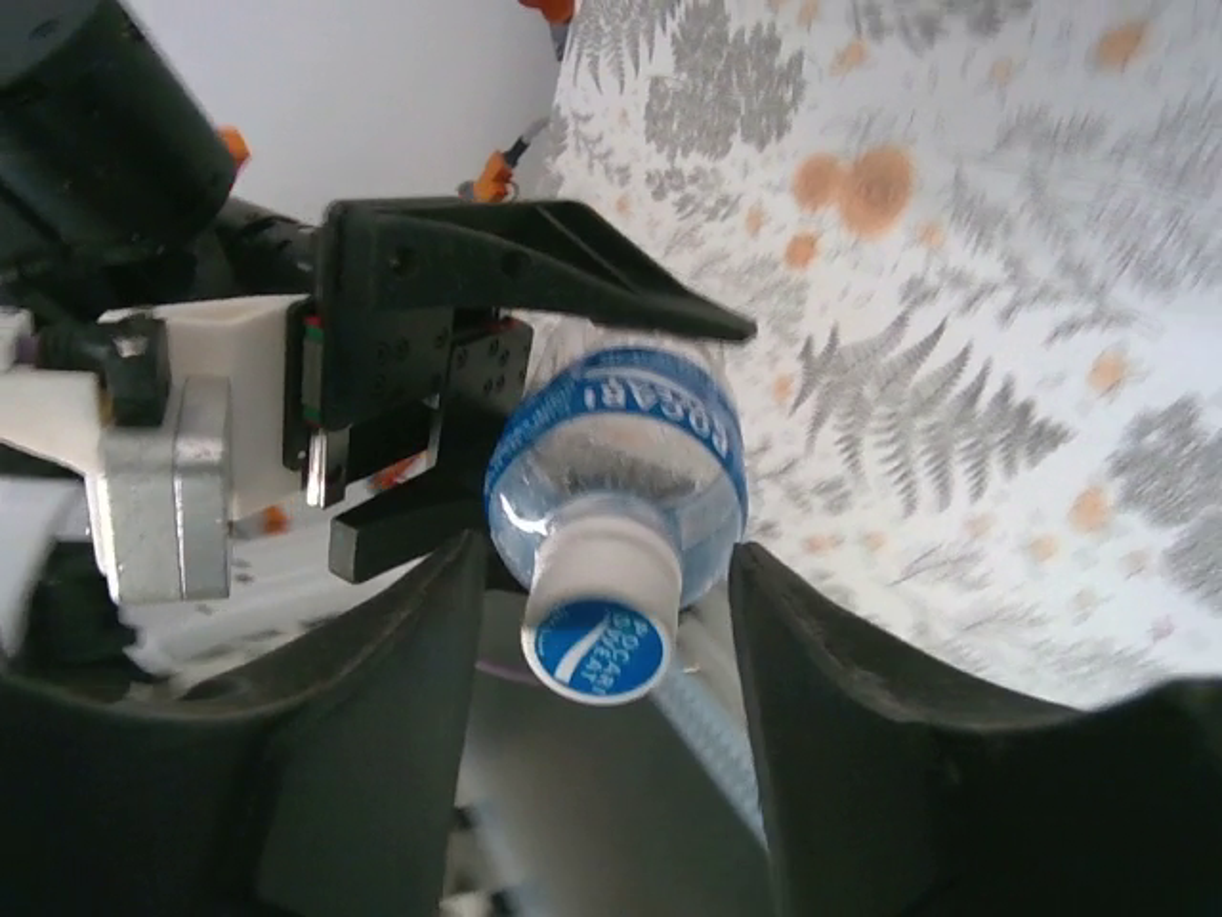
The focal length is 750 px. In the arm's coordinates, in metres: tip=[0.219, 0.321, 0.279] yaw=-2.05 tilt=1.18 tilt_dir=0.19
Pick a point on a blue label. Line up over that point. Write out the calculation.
Blue label: at (600, 648)
Where the gripper would land: (605, 552)
Offset right in the image ≈ 0.008 m
Offset up in the image ≈ -0.016 m
Image right, in the arm's axes = (cos(yaw), sin(yaw)) = (cos(-2.05), sin(-2.05)) = (-0.461, -0.887)
Image up, in the arm's axes = (-sin(yaw), cos(yaw)) = (0.887, -0.461)
Move = offset right · image right + offset up · image up = 0.008 · (-0.461, -0.887) + (-0.016) · (0.887, -0.461) = (-0.018, 0.000) m
Target = tip + move = (0.219, 0.321) + (-0.018, 0.000) = (0.201, 0.321) m
Length of the move = √((-0.018)² + 0.000²) = 0.018 m
Already lined up (within 0.02 m)? 0.018 < 0.02, so yes
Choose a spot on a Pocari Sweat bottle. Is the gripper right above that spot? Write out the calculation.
Pocari Sweat bottle: at (617, 478)
Where the gripper would land: (605, 552)
Offset right in the image ≈ -0.011 m
Offset up in the image ≈ 0.014 m
Image right, in the arm's axes = (cos(yaw), sin(yaw)) = (cos(-2.05), sin(-2.05)) = (-0.461, -0.887)
Image up, in the arm's axes = (-sin(yaw), cos(yaw)) = (0.887, -0.461)
Move = offset right · image right + offset up · image up = -0.011 · (-0.461, -0.887) + 0.014 · (0.887, -0.461) = (0.017, 0.003) m
Target = tip + move = (0.219, 0.321) + (0.017, 0.003) = (0.236, 0.324) m
Length of the move = √(0.017² + 0.003²) = 0.017 m
Lined up (within 0.02 m)? 0.017 < 0.02, so yes
